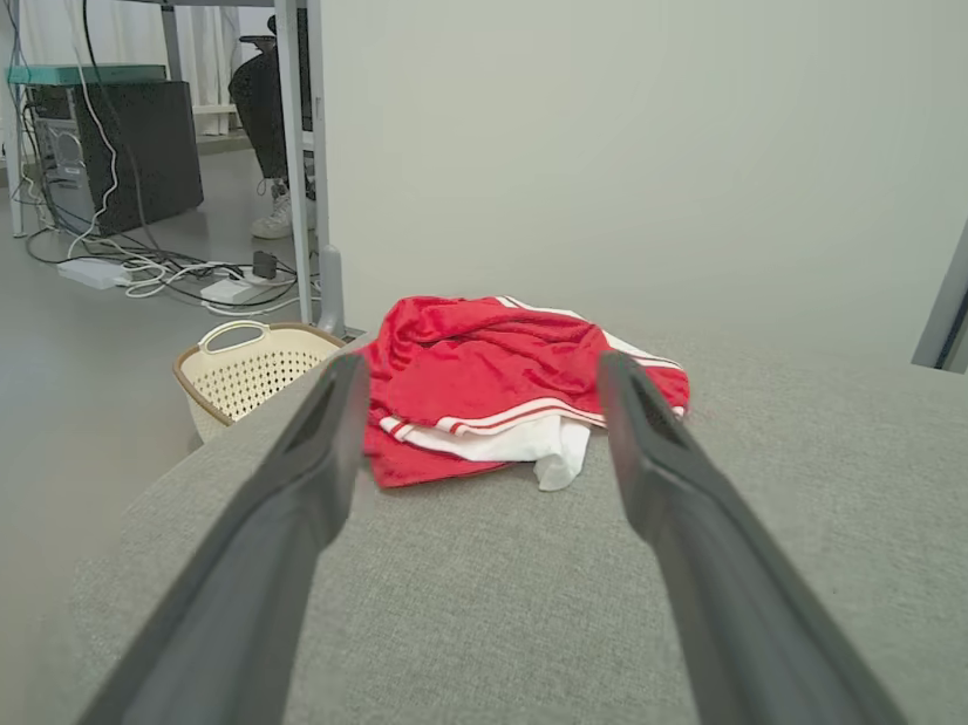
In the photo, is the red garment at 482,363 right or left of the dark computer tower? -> right
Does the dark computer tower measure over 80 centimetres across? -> no
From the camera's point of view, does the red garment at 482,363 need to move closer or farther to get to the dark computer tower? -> farther
